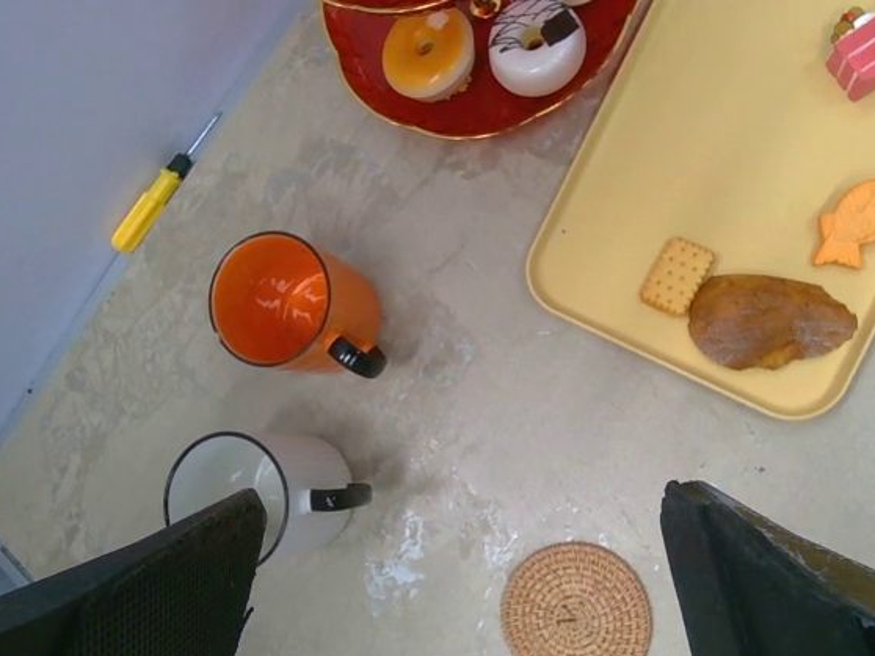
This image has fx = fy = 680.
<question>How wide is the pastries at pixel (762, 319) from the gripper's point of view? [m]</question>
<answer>around 0.06 m</answer>
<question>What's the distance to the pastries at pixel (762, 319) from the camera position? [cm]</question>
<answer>around 41 cm</answer>
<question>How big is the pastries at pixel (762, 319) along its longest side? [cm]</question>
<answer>around 10 cm</answer>
